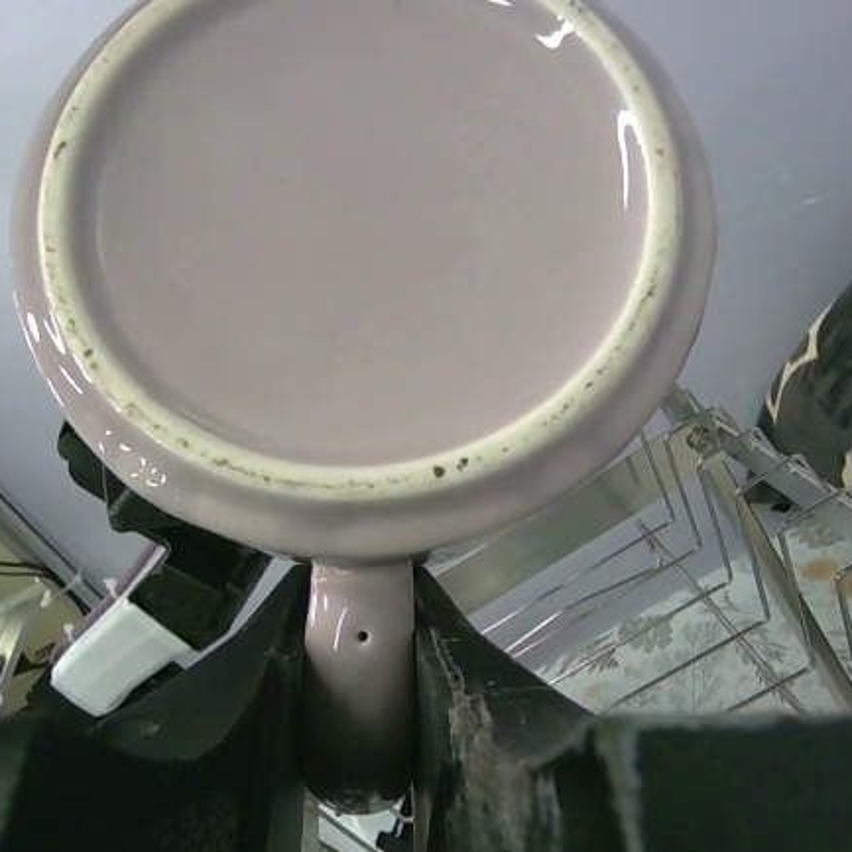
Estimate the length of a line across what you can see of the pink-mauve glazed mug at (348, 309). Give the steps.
Real size ≈ 9.2 cm
Edge pixels: (49, 110), (592, 471)
Size in pixels = sqrt((592 - 49)^2 + (471 - 110)^2) = 652 px
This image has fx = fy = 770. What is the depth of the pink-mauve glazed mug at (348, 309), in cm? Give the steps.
Depth = focal length * real size / size in pixels = 770 * 9.2 / 652 = 10.9 cm
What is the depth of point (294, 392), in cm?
10.3
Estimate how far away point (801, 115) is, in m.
0.680
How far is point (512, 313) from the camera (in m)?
0.103
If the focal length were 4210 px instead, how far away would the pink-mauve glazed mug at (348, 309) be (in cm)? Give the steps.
Depth = focal length * real size / size in pixels = 4210 * 9.2 / 652 = 59.4 cm
